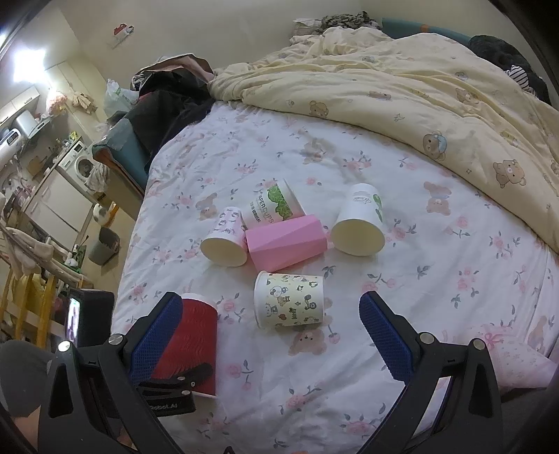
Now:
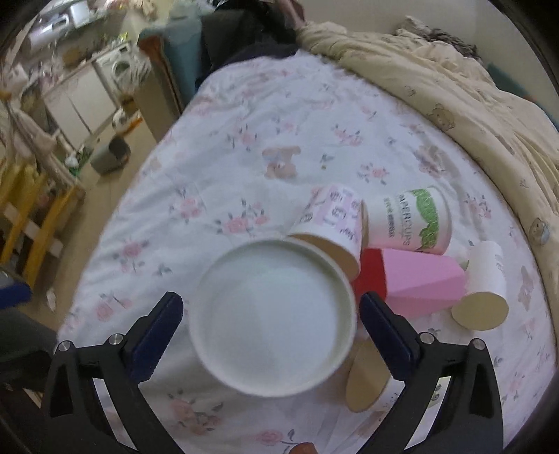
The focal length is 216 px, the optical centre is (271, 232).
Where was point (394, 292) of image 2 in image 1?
[252, 250]
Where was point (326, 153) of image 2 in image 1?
[232, 188]
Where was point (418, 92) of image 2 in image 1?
[295, 100]
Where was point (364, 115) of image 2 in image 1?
[259, 144]
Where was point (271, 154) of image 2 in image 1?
[201, 204]
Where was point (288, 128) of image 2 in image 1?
[208, 182]
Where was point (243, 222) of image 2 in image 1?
[193, 251]
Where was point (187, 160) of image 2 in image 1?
[154, 228]
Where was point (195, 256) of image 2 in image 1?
[172, 279]
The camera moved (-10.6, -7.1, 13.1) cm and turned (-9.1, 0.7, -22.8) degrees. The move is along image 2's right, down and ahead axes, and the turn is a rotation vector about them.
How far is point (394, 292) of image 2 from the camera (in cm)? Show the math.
Same point in image 1: (252, 250)
Lens distortion: too large to triangulate
Depth ≈ 12.5 cm
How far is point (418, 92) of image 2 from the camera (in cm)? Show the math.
Same point in image 1: (295, 100)
Lens distortion: too large to triangulate
Depth ≈ 29.4 cm
